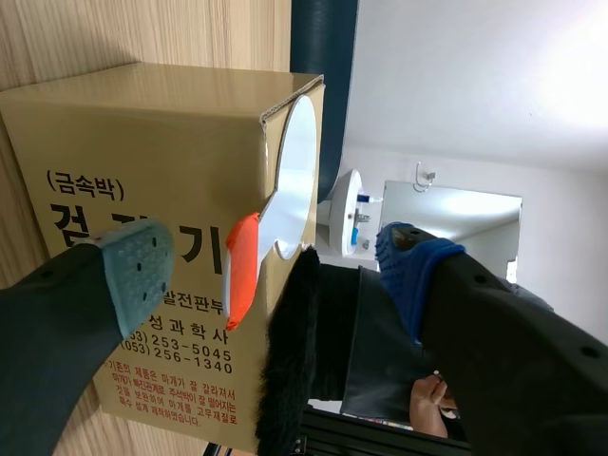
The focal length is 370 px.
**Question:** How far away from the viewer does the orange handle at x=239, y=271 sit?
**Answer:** Its depth is about 4.1 in.

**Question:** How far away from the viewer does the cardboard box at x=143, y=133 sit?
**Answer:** Its depth is about 4.7 in.

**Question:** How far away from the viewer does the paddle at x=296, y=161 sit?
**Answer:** Its depth is about 6.0 in.

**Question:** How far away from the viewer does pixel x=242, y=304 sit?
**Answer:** Its depth is about 4.3 in.

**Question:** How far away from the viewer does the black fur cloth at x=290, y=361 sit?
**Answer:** Its depth is about 6.4 in.

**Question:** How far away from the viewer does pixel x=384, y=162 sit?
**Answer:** Its depth is about 103.8 in.

